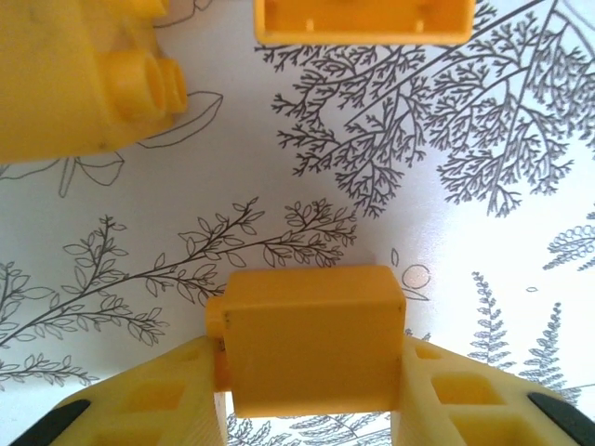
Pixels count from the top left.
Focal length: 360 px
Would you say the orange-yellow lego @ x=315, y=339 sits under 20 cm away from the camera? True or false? True
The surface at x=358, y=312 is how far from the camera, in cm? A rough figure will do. 8 cm
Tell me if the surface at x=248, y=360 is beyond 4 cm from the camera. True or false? True
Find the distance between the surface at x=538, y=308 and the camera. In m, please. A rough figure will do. 0.10 m
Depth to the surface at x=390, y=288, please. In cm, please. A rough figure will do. 8 cm
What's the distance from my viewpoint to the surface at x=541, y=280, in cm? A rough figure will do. 10 cm
